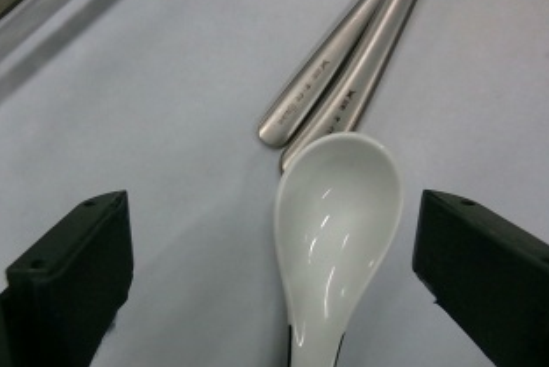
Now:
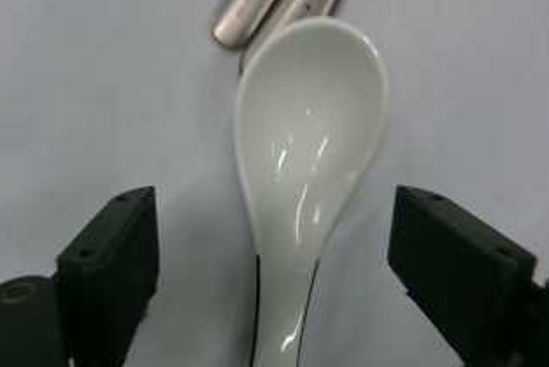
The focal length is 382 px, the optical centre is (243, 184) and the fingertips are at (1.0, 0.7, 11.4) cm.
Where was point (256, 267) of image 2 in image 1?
[287, 336]
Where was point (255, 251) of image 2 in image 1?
[287, 322]
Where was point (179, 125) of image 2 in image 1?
[226, 208]
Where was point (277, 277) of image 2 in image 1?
[307, 348]
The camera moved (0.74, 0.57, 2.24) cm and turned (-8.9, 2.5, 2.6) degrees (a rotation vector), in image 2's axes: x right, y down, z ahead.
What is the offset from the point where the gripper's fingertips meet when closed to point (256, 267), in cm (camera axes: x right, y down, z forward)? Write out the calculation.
Match in image 1: (287, 336)
Lens distortion: small
Corrected for the turn = (287, 336) rotated by (8.9, -2.5, -2.6) degrees = (274, 269)
Shift in x = 274 − 256 = 18 px
Pixels from centre = 274 − 243 = 31 px
Depth = (focal length × move right − pixels from centre × move ahead) / shift = (382 × 0.74 − 31 × 2.24) / 18 = (282.68 − 69.44) / 18 = 213.24 / 18 = 11.8 cm
Right of the camera = (x − centre x) × depth / focal length = (256 − 243) × 11.8 / 382 = 0.4 cm
Down from the camera = (y − centre y) × depth / focal length = (267 − 184) × 11.8 / 382 = 2.6 cm
Offset = (right, down, depth) − fingertips = (0.4, 2.6, 11.8) − (1.0, 0.7, 11.4) = (-0.6, 1.9, 0.4) cm
Between the fingers? no
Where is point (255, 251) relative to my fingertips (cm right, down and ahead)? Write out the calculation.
Match in image 1: (287, 322)
Lens distortion: small
Corrected for the turn = (287, 322) rotated by (8.9, -2.5, -2.6) degrees = (273, 256)
Shift in x = 273 − 255 = 18 px
Pixels from centre = 273 − 243 = 30 px
Depth = (focal length × move right − pixels from centre × move ahead) / shift = (382 × 0.74 − 30 × 2.24) / 18 = (282.68 − 67.2) / 18 = 215.48 / 18 = 12.0 cm
Right of the camera = (x − centre x) × depth / focal length = (255 − 243) × 12.0 / 382 = 0.4 cm
Down from the camera = (y − centre y) × depth / focal length = (251 − 184) × 12.0 / 382 = 2.1 cm
Offset = (right, down, depth) − fingertips = (0.4, 2.1, 12.0) − (1.0, 0.7, 11.4) = (-0.6, 1.4, 0.6) cm
Between the fingers? maybe
